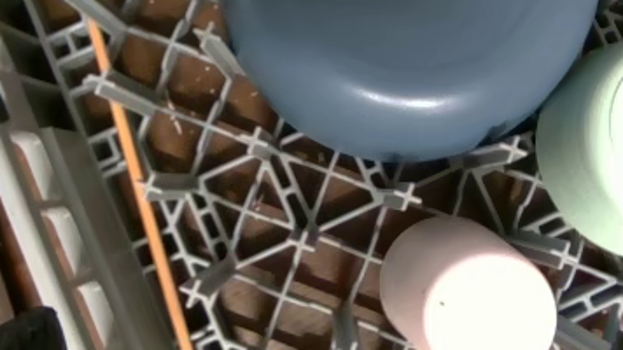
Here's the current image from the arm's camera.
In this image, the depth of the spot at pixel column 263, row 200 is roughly 34.0 cm.
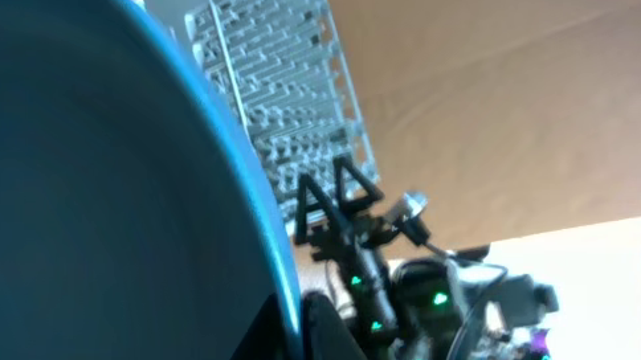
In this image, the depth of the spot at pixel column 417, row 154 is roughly 103.3 cm.
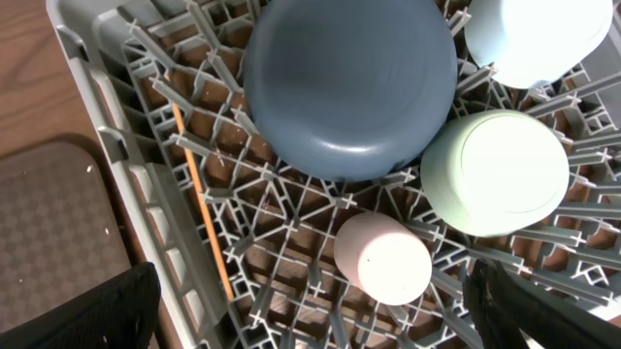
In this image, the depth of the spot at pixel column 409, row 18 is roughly 25.4 cm.
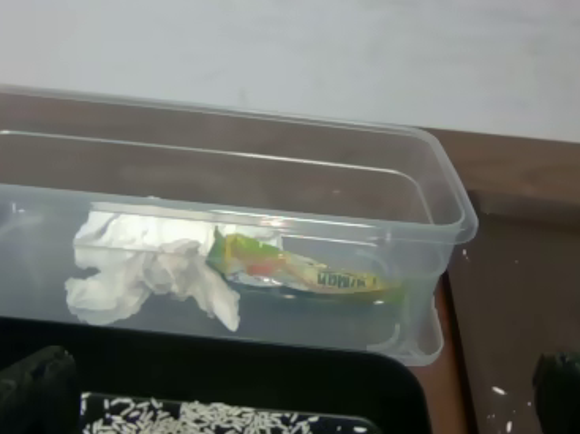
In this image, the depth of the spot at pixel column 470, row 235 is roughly 26.4 cm.
